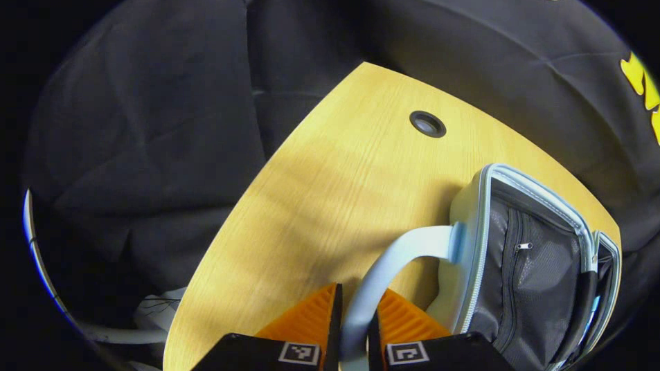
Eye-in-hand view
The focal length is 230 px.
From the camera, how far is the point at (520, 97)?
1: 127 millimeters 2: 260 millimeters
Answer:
2
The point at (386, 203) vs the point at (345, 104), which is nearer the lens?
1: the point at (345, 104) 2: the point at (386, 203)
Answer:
2
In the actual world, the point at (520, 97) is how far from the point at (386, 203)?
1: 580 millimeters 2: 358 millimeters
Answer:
2
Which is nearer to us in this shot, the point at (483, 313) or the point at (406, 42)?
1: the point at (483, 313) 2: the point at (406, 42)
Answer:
1
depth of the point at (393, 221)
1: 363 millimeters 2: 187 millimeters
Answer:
2
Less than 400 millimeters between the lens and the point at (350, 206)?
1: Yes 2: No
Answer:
1
